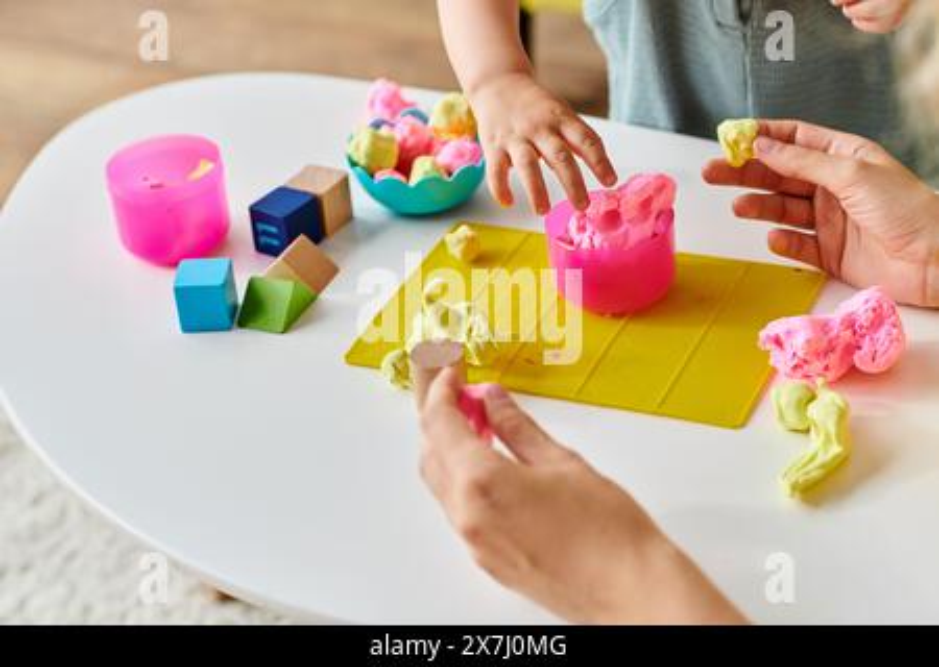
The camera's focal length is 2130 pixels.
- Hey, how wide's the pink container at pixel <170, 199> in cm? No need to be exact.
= 8
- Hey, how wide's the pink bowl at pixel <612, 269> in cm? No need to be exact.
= 9
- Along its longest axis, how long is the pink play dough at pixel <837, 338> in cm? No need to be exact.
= 9
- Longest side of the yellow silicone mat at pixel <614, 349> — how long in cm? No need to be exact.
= 29
